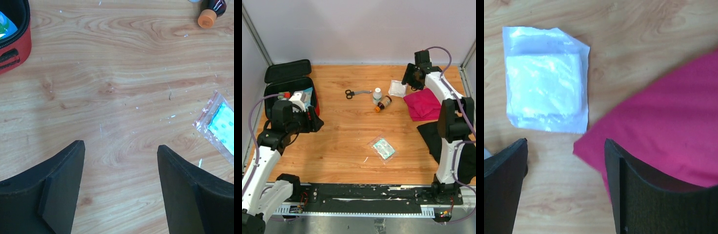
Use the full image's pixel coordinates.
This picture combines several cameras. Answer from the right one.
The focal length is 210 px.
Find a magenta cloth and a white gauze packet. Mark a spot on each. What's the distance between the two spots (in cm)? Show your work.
Magenta cloth: at (700, 106), depth ≈ 17.2 cm
White gauze packet: at (547, 93), depth ≈ 22.4 cm
Difference across the image ≈ 13.4 cm
Depth difference = 22.4 - 17.2 = 5.2 cm
Straight-line distance = √(difference across the image² + depth difference²) = √(13.4² + 5.2²) = 14.4 cm
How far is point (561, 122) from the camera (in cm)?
23.2
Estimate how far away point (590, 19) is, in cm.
20.4
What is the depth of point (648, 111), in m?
0.19
